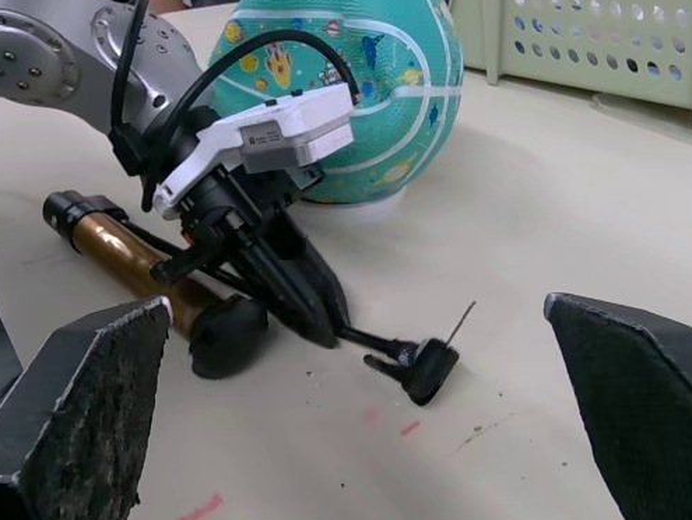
Work out how far pixel <105, 44> is from the camera's viewpoint. -> 263 mm
Estimate depth: pixel <601, 393>. -> 88 mm
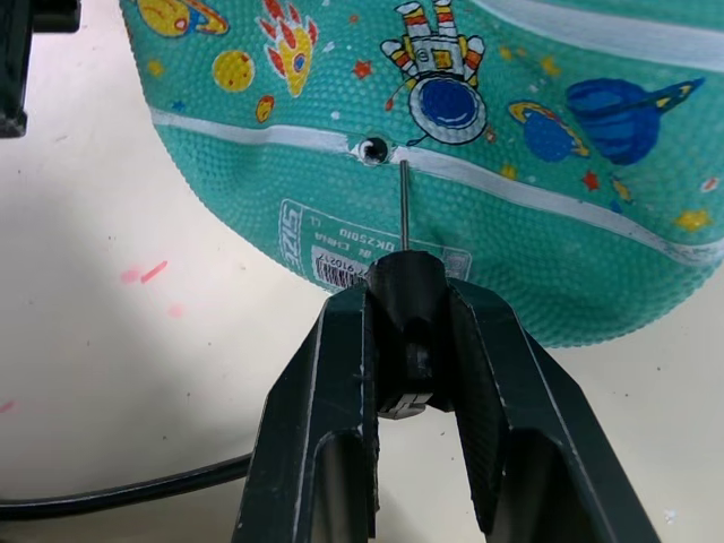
Work out how far pixel <593, 128> is from the camera's viewpoint. -> 81 mm
Estimate depth: pixel <217, 18>. -> 120 mm
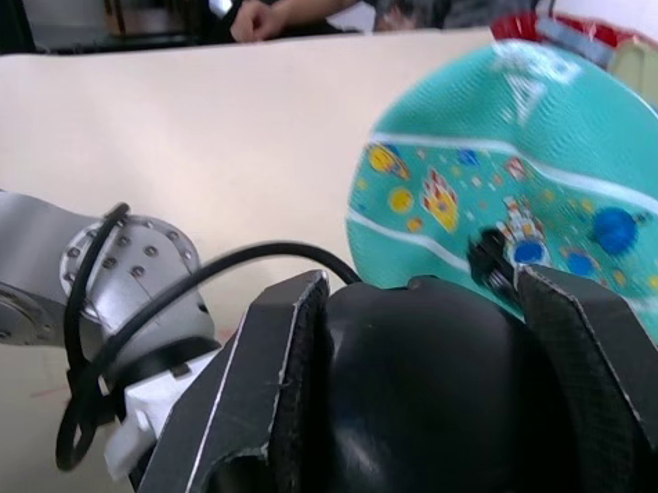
Work out how far the black handle at <431, 430> is from the camera's viewpoint. -> 66 mm
Estimate depth: pixel <592, 452>. -> 63 mm
